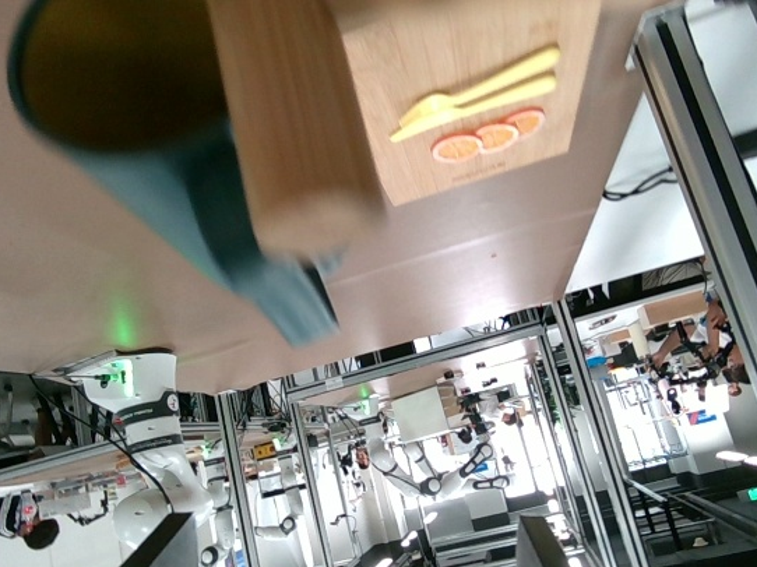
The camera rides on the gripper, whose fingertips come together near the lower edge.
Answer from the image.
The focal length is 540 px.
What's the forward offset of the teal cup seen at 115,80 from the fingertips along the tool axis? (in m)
0.037 meters.

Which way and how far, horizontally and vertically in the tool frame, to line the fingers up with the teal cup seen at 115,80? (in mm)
Left by 87 millimeters / up by 151 millimeters.

